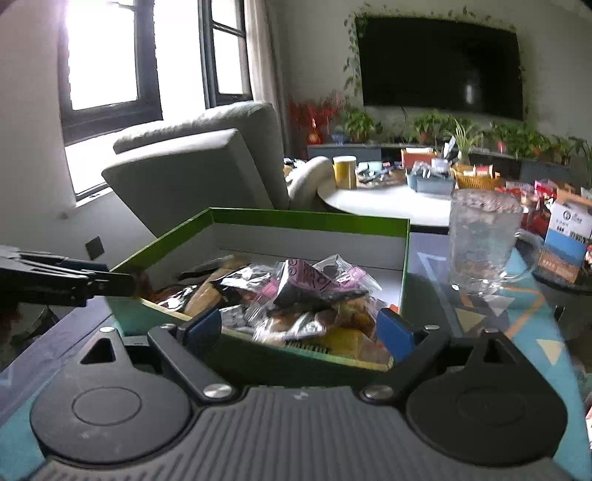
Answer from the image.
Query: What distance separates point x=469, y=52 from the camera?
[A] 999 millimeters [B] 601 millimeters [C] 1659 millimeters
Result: C
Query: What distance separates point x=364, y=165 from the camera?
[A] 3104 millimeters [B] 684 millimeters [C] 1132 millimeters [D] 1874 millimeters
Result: C
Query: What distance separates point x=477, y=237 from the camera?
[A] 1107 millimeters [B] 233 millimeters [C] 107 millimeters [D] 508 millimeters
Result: B
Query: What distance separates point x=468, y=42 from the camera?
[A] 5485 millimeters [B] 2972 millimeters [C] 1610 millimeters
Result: C
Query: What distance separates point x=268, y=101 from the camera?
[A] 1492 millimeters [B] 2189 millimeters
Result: B
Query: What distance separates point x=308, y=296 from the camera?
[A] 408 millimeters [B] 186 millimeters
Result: B
